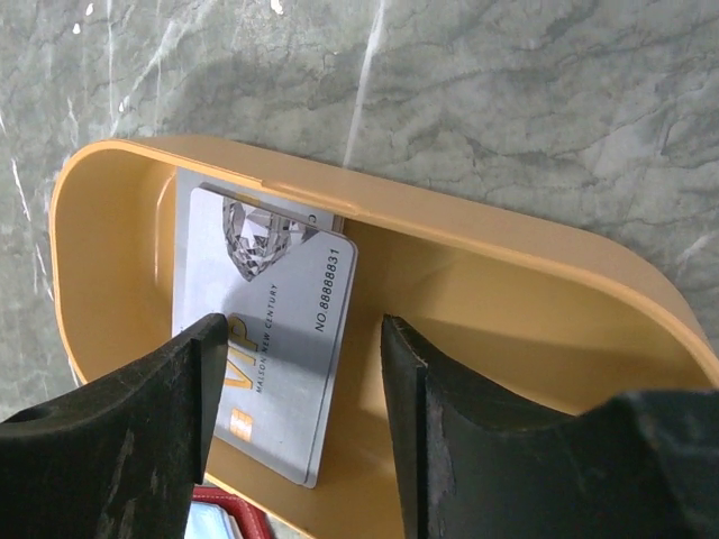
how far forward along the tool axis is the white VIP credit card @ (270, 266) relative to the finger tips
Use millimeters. 6 millimeters.
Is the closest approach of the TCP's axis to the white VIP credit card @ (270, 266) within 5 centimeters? Yep.
